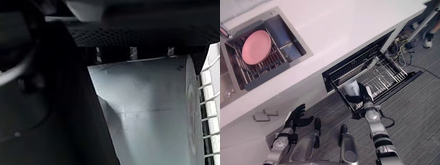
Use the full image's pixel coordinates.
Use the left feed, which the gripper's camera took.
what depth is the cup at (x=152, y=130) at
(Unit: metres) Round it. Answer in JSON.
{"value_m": 0.09}

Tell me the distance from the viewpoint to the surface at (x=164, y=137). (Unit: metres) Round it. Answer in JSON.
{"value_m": 0.09}

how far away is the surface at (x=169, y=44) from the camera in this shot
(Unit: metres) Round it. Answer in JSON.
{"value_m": 0.08}

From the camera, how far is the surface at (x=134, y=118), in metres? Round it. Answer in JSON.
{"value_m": 0.09}

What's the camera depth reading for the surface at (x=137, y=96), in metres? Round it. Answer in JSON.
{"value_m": 0.09}

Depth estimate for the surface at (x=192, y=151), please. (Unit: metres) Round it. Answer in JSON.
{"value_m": 0.09}

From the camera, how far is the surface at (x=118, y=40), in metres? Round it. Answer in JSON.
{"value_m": 0.08}

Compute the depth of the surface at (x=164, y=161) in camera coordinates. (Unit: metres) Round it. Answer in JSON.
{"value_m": 0.09}

